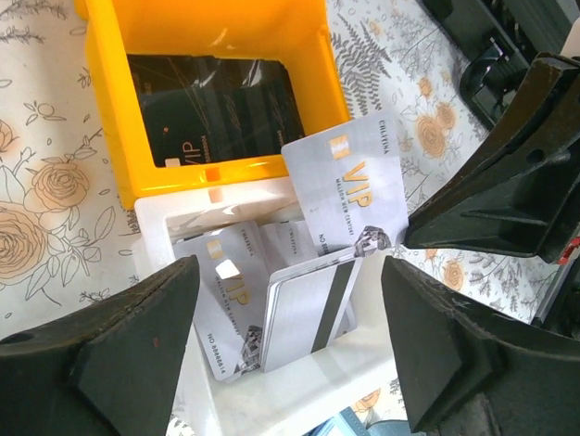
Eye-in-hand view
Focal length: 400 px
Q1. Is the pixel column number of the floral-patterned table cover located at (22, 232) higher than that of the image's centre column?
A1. no

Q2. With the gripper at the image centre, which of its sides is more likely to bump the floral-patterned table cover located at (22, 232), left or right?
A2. left

